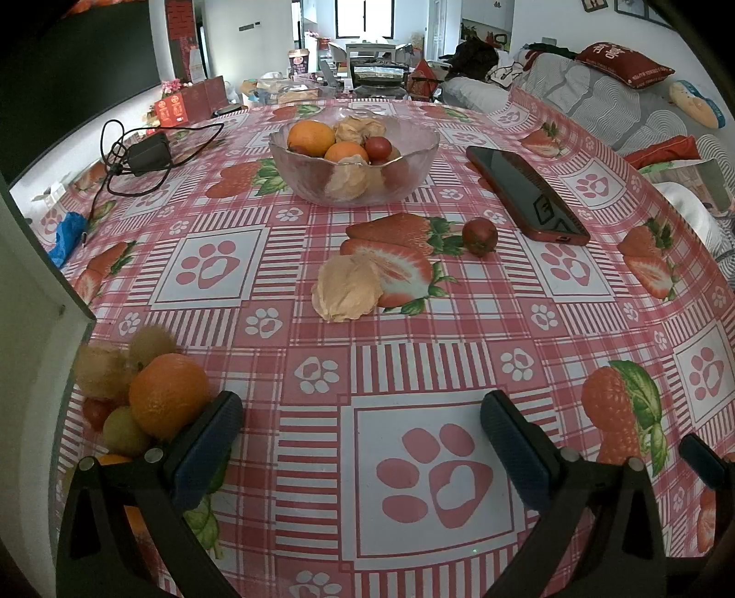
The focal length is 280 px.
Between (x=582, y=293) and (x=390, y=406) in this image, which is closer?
(x=390, y=406)

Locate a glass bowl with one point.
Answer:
[354,184]

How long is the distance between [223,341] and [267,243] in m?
0.073

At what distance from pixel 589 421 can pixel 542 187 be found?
218 mm

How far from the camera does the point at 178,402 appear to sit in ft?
0.277

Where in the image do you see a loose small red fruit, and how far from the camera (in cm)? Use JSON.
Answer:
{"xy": [479, 236], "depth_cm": 14.9}

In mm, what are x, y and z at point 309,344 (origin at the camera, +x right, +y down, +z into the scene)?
(-23, 14, 129)

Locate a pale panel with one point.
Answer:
(28, 322)

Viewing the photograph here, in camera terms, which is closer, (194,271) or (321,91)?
(194,271)

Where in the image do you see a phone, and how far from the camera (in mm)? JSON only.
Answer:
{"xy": [526, 193], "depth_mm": 202}

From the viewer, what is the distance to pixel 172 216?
7.80 inches

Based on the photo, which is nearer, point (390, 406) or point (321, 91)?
point (390, 406)

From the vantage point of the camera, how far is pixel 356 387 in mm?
116

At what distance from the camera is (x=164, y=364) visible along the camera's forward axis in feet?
0.296

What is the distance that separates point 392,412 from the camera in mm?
109

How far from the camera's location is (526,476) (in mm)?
64

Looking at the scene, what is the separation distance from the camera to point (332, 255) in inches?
6.43

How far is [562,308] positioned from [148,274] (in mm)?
276

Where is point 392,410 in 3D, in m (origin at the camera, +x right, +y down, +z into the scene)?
(0.013, 0.039, 0.110)

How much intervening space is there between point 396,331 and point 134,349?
132 mm

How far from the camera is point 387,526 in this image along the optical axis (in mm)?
82
